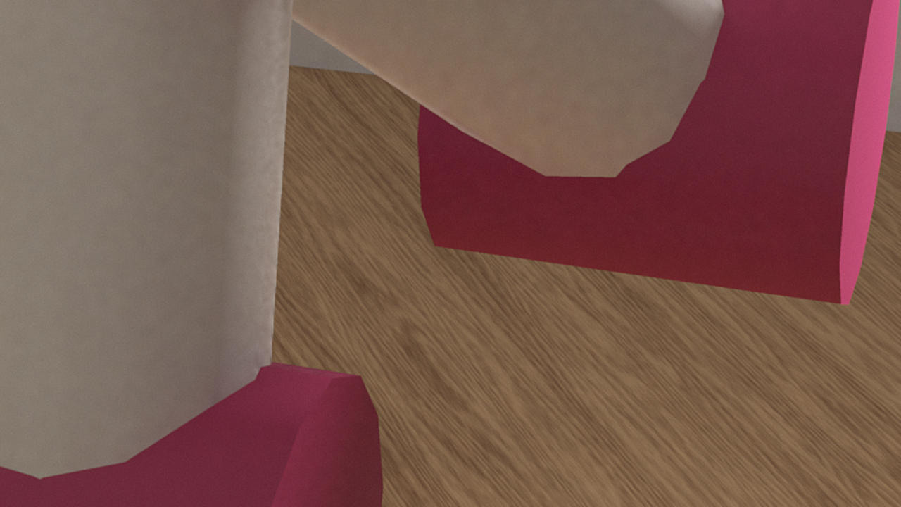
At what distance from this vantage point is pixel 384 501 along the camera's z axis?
220.6 centimetres

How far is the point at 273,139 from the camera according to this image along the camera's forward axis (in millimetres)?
548

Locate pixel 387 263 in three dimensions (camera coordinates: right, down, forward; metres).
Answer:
(-0.063, 0.009, 2.627)

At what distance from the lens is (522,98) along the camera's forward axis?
24.18 inches

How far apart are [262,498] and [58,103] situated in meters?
0.088

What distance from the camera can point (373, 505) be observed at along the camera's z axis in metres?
0.606

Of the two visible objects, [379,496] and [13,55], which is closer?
[13,55]

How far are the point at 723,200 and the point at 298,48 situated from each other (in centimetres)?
248.1

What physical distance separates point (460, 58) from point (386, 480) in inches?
65.27

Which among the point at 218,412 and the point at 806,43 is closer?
the point at 218,412

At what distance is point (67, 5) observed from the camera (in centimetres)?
51.1

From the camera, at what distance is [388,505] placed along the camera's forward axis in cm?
220.0

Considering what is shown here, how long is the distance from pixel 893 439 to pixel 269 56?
185.1 centimetres

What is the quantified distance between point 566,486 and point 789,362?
1.056ft

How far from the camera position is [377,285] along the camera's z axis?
258.0 centimetres

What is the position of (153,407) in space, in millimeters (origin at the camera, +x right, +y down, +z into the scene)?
(-61, 31, 537)

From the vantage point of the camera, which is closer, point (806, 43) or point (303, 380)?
point (303, 380)

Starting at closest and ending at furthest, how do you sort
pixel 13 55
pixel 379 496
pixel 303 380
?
pixel 13 55 < pixel 303 380 < pixel 379 496

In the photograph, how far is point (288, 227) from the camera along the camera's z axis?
8.848 feet

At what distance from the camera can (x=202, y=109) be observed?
0.525 m

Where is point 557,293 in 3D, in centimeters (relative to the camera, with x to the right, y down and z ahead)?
(10.4, 4.0, 257.3)

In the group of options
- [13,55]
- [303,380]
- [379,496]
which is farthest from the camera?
[379,496]

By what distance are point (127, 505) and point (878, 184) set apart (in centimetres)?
236.9
